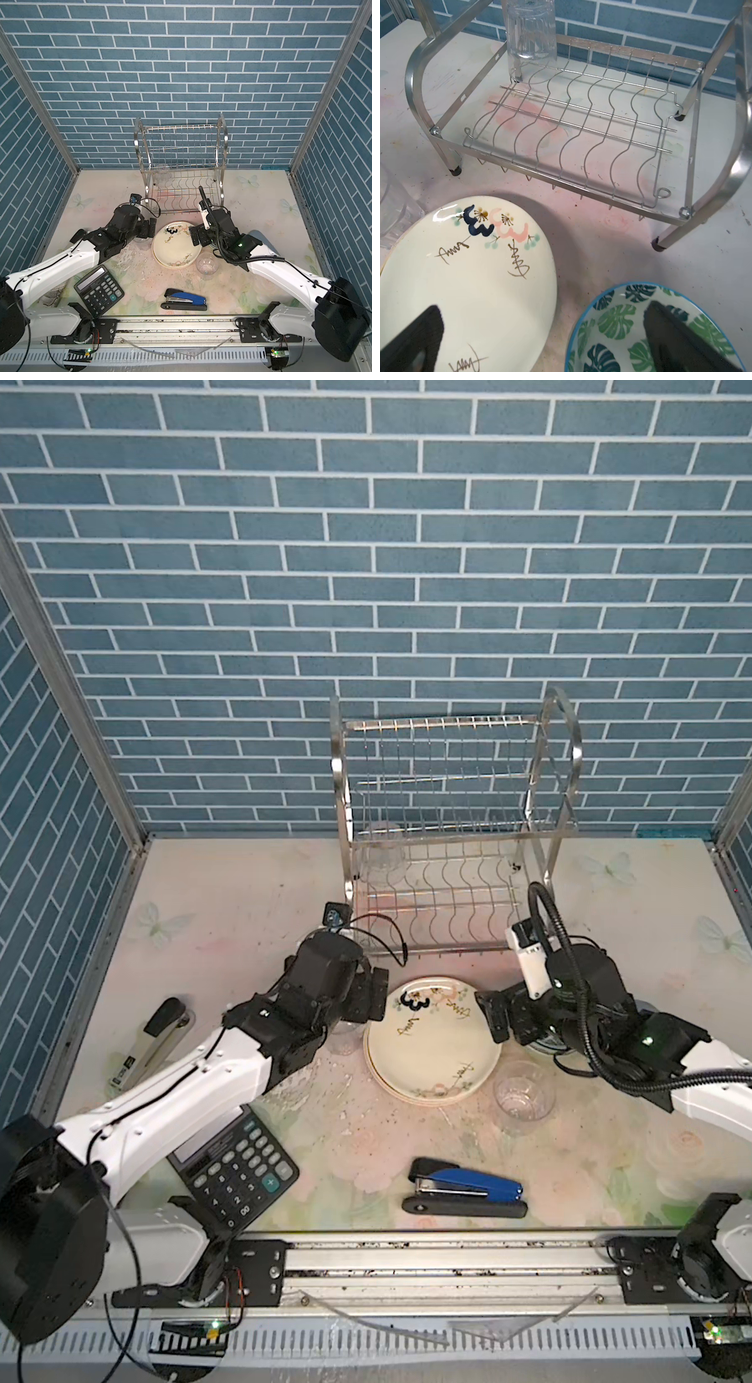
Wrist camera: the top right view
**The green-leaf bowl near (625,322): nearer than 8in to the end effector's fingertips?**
yes

